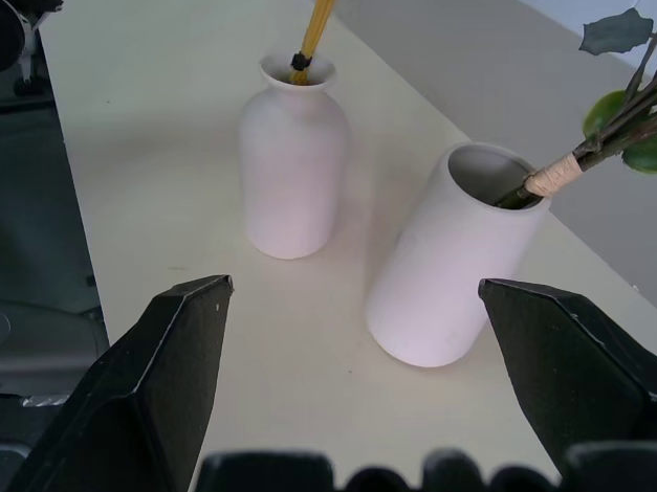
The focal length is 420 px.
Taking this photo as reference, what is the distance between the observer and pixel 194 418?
2.98 inches

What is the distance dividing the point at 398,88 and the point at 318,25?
373 millimetres

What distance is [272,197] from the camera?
27.8 centimetres

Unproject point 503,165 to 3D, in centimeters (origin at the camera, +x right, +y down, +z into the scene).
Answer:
(9.5, -4.4, 22.7)

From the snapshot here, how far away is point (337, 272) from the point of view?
1.130 feet

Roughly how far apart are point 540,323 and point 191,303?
0.221 ft

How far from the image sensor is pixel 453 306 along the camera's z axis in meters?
0.23

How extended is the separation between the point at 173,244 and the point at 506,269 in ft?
0.82

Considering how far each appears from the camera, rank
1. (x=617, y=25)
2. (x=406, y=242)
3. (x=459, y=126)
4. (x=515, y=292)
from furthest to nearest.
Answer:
(x=459, y=126), (x=406, y=242), (x=617, y=25), (x=515, y=292)

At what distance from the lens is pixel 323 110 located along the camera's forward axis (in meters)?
0.25

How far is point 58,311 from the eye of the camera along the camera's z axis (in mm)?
474

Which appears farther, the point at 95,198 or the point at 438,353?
the point at 95,198

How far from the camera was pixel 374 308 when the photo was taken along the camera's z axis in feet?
0.91

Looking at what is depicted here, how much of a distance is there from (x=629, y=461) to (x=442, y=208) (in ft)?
0.54

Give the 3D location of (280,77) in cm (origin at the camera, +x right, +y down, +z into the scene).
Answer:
(-3.0, -10.3, 25.3)

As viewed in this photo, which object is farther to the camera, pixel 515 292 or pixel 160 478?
pixel 515 292

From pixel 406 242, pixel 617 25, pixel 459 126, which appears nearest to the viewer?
pixel 617 25

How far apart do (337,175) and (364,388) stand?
0.492ft

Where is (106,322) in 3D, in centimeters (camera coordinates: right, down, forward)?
(-15.6, 5.4, 28.5)

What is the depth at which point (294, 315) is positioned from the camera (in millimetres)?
313

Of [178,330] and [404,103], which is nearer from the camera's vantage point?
[178,330]

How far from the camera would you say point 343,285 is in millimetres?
337
